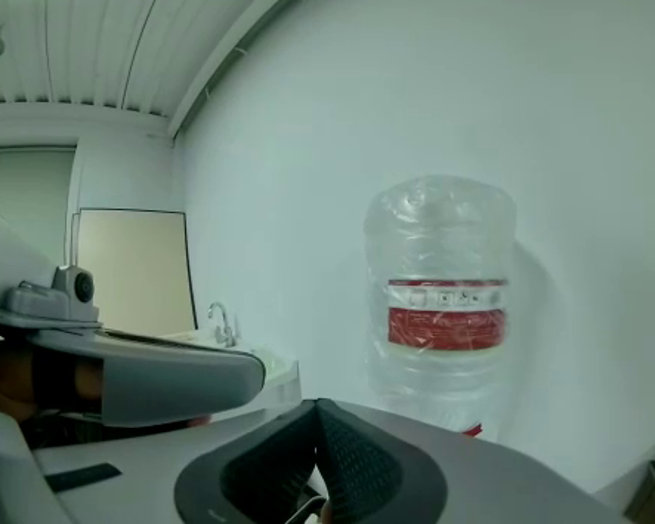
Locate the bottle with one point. <442, 299>
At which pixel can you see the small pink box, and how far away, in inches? small pink box not visible
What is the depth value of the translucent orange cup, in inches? no translucent orange cup visible
